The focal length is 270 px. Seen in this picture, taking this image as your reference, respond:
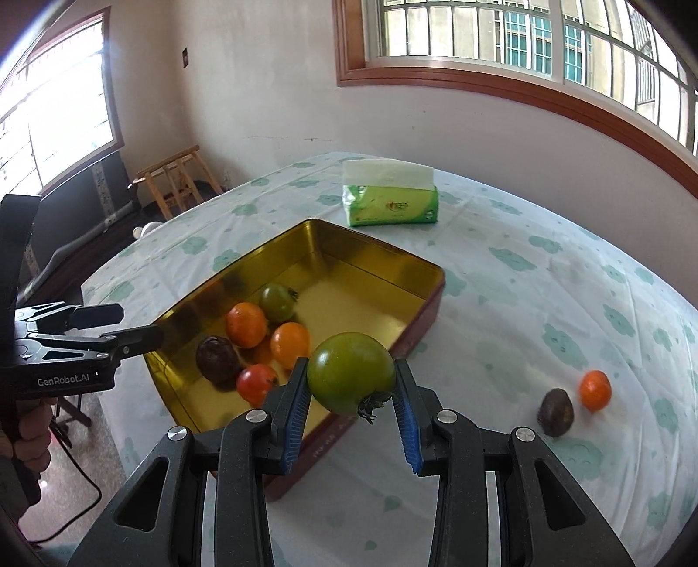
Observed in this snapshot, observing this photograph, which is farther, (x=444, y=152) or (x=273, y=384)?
(x=444, y=152)

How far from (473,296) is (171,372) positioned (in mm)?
322

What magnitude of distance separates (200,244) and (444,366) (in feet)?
1.29

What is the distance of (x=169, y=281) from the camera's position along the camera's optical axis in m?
0.32

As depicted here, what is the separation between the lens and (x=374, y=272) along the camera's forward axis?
295 mm

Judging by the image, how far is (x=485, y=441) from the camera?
2.69 inches

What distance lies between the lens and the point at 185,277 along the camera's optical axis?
1.055ft

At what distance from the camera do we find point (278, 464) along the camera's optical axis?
0.06 meters

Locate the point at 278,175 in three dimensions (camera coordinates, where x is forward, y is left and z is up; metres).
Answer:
(0.593, 0.176, 0.294)

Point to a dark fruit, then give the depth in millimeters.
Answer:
(555, 411), 142 millimeters

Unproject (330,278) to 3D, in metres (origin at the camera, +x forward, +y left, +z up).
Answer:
(0.300, 0.023, 0.020)

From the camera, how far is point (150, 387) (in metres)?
0.20

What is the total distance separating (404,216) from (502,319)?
20.2 cm

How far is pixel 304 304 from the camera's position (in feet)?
0.90

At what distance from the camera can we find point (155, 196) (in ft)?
3.37

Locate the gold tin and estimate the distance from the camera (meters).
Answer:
(383,257), 0.271 meters

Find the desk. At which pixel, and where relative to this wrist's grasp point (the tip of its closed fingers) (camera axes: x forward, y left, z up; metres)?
[545, 283], offset (0.148, -0.248, 0.052)

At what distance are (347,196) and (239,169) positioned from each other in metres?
1.71

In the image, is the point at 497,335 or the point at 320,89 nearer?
the point at 497,335
